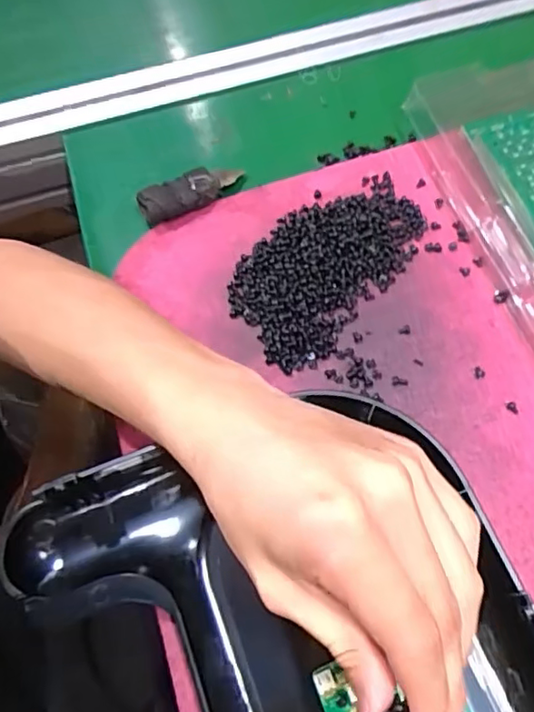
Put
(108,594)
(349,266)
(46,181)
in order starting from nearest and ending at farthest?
(108,594) → (349,266) → (46,181)

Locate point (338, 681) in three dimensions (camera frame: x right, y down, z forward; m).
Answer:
(0.032, 0.143, 0.272)

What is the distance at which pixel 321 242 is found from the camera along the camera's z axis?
35.7 centimetres

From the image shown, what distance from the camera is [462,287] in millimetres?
356

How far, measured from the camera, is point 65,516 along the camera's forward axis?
0.978 ft

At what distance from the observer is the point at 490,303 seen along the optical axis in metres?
0.351

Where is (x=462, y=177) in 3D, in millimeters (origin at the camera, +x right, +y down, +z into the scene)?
(127, -116, 378)

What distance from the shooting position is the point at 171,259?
36.7 cm

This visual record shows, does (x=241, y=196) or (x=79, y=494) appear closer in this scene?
(x=79, y=494)

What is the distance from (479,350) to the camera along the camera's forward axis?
34.0cm

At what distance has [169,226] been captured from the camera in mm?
377

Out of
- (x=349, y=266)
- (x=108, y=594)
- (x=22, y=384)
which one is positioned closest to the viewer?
(x=108, y=594)

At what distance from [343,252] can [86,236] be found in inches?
6.72

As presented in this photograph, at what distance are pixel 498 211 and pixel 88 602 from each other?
301 mm

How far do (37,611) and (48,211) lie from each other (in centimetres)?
33.8

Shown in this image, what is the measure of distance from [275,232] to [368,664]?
0.807 ft

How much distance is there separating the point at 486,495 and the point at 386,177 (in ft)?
0.676

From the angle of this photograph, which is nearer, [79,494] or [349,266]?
[79,494]

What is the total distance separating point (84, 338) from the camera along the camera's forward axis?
0.289 meters

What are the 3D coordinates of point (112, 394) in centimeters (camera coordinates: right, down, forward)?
(-7.0, 1.7, 27.3)

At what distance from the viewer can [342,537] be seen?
0.592ft

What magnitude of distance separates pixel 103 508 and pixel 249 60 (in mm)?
344

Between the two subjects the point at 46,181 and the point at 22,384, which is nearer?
the point at 46,181
